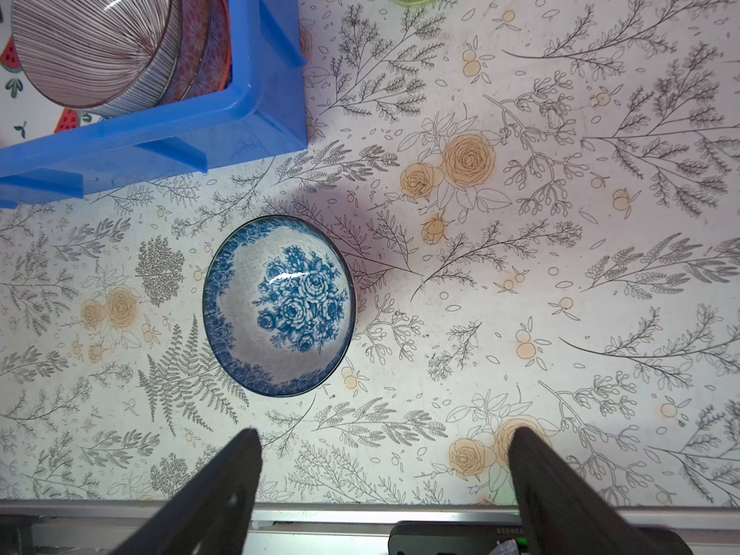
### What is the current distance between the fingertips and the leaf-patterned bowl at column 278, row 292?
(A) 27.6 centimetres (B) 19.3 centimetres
(B)

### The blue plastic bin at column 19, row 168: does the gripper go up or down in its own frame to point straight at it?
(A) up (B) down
(A)

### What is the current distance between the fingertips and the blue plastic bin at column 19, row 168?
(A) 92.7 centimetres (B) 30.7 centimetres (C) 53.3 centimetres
(B)

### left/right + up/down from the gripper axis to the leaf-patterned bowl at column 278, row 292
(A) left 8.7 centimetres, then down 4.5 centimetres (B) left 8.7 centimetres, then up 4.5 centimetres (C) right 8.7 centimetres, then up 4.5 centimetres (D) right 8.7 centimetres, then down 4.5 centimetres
(A)

